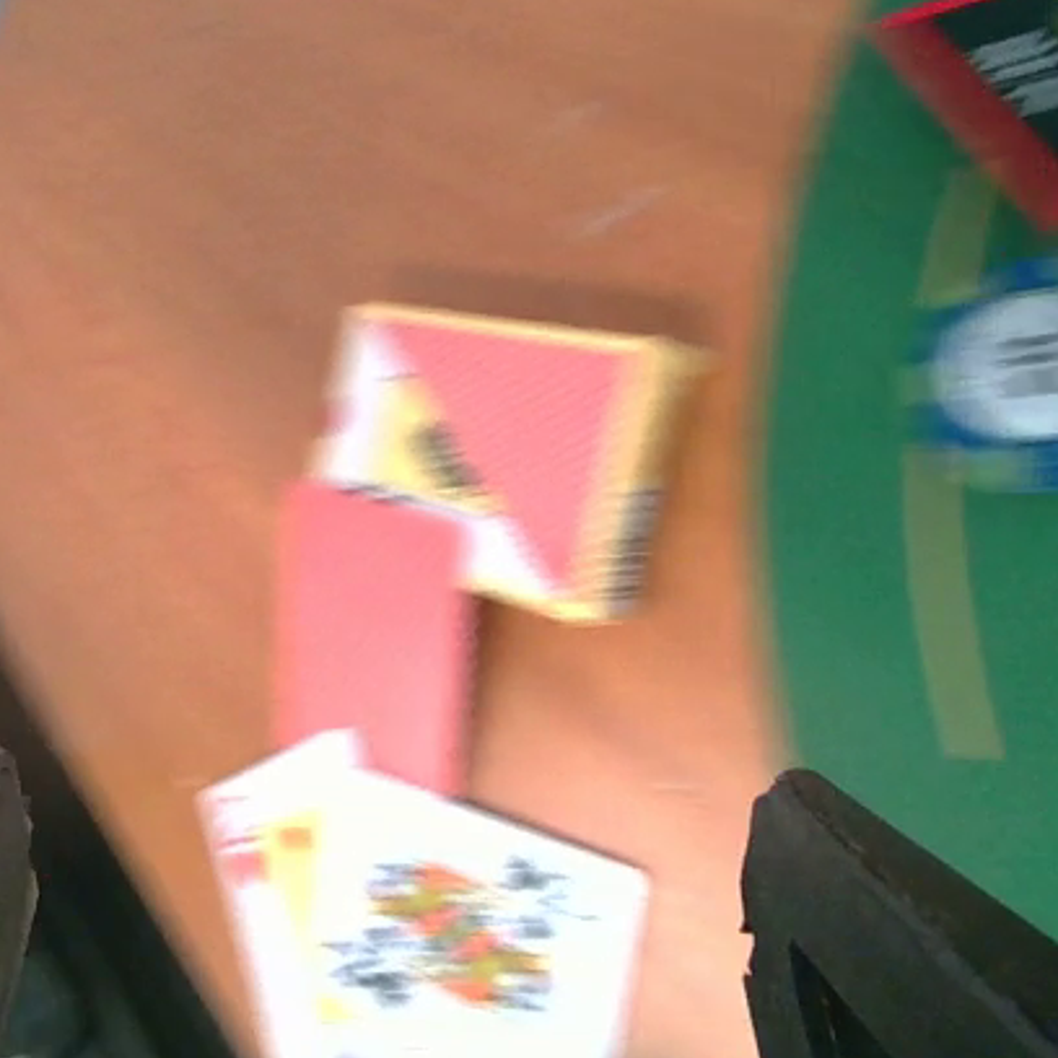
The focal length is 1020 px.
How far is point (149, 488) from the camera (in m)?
0.362
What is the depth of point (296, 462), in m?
0.317
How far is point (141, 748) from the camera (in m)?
0.346
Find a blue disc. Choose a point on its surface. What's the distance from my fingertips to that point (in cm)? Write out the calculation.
Where the fingertips would meet: pixel (396, 817), depth ≈ 9.5 cm
Blue disc: pixel (1048, 382), depth ≈ 17.8 cm
Ahead = object depth − fingertip depth = 17.8 − 9.5 = 8.3 cm
Right of the fingertips ≈ 11.6 cm
Down from the fingertips ≈ -4.7 cm
Distance = √(ahead² + right² + down²) = √(8.3² + 11.6² + (-4.7)²) = 15.0 cm
